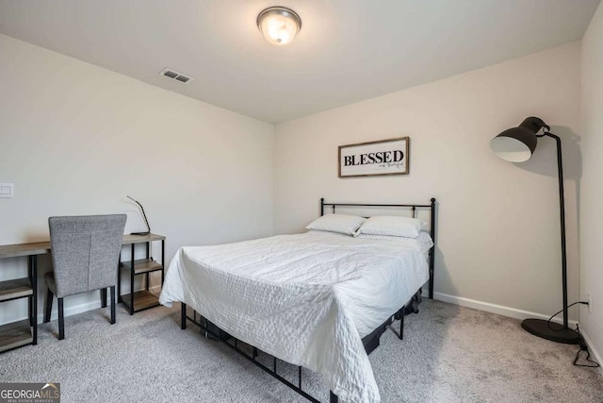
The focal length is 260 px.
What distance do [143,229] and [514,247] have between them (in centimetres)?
389

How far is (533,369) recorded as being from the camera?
5.47 feet

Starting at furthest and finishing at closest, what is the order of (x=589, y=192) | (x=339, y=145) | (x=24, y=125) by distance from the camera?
(x=339, y=145), (x=24, y=125), (x=589, y=192)

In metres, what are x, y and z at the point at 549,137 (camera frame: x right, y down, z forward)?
(2.18, -0.56, 2.24)

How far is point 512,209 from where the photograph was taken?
2426 mm

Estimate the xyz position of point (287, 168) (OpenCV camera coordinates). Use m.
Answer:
(-0.23, -0.56, 4.31)

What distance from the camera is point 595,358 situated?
5.62 ft

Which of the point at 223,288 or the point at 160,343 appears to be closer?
the point at 223,288

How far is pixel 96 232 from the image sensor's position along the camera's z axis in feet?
6.84

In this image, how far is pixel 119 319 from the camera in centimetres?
236

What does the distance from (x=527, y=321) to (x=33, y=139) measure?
4676mm

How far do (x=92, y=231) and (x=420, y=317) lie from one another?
116 inches

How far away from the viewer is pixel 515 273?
7.96ft

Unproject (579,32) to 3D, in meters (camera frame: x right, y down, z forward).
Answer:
(2.22, -1.35, 2.04)

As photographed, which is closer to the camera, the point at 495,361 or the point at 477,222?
the point at 495,361

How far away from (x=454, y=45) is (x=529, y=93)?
2.85 feet

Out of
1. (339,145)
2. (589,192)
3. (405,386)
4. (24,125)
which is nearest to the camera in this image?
(405,386)

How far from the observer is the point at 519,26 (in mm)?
1971

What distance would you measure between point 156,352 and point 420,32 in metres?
3.15

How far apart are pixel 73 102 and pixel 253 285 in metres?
2.62

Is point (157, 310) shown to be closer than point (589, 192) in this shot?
No

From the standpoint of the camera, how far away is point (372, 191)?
335cm

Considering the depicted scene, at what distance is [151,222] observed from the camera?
3.02 m
